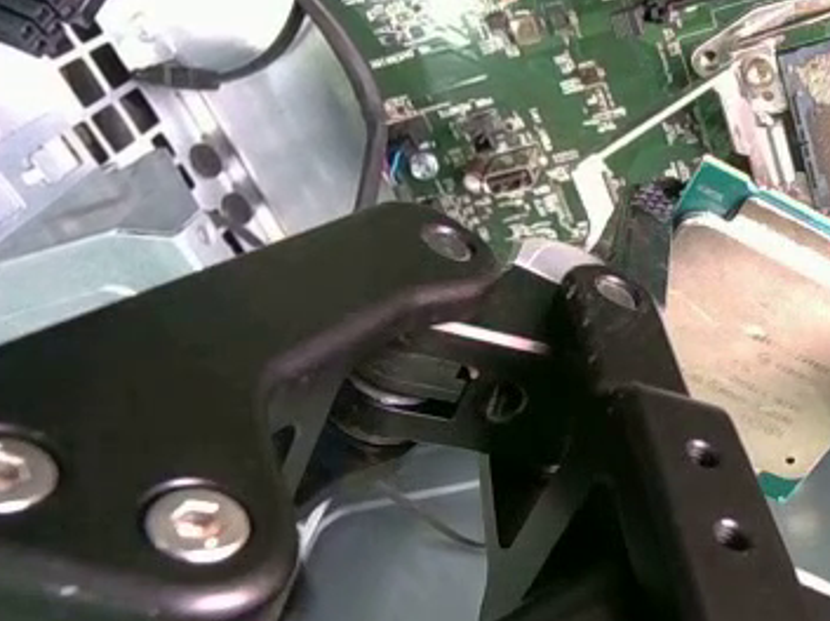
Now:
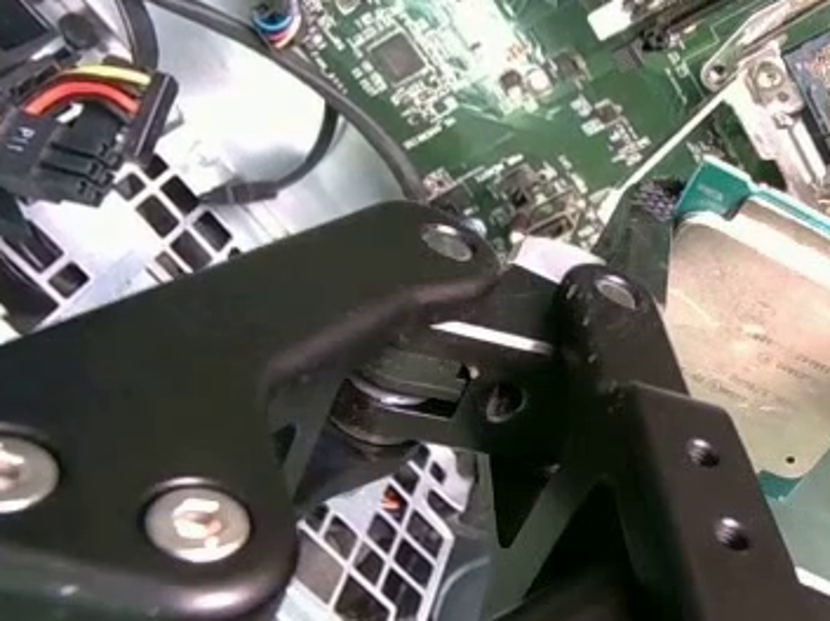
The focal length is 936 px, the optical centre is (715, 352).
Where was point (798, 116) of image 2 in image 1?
[779, 118]
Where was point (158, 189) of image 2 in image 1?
[87, 53]
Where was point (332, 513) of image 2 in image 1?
hidden
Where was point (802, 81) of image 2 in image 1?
[791, 84]
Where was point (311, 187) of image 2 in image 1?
[257, 86]
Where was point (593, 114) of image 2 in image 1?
[575, 73]
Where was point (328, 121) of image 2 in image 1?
[292, 21]
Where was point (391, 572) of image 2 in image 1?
hidden
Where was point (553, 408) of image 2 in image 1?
on the gripper
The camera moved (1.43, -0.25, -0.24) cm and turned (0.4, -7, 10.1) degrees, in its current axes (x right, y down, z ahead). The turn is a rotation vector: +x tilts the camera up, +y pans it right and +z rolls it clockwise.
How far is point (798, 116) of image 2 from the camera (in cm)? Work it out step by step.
Match in image 1: (779, 118)
Lens distortion: small
Corrected for the turn = (779, 118) rotated by (-0.4, 7, -10.1) degrees = (852, 104)
Shift in x = 852 - 798 = 54 px
Pixels from centre = 852 - 715 = 137 px
Depth = (focal length * move right - pixels from centre * move ahead) / shift = (936 * 1.43 - 137 * (-0.24)) / 54 = (1338.48 - (-32.88)) / 54 = 1371.36 / 54 = 25.4 cm
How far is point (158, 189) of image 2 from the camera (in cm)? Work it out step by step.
Match in image 1: (87, 53)
Lens distortion: too large to triangulate
Depth by eye ~ 26.7 cm
